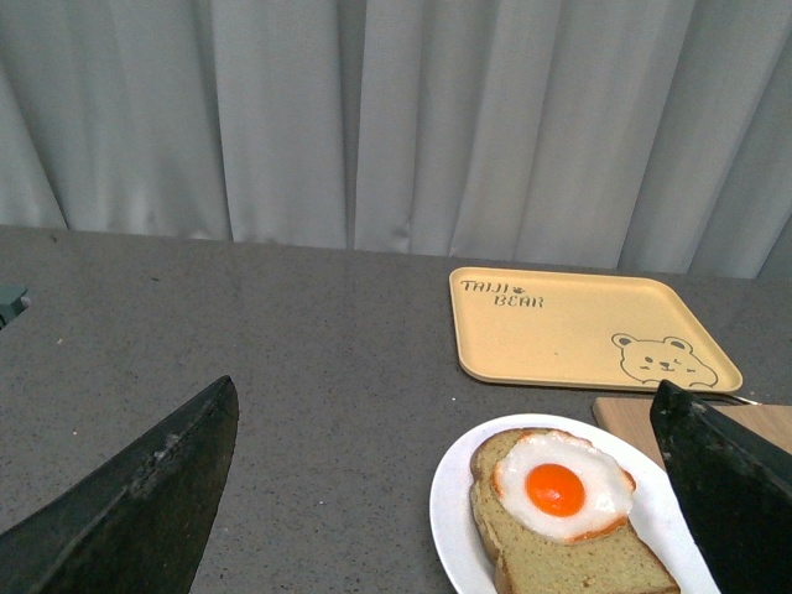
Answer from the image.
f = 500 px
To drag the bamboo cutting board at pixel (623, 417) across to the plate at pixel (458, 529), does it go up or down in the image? Down
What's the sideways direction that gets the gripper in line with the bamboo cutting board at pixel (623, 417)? Right
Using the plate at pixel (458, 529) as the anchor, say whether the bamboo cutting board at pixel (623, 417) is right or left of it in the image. Right
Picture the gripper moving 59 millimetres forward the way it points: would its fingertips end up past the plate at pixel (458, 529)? No
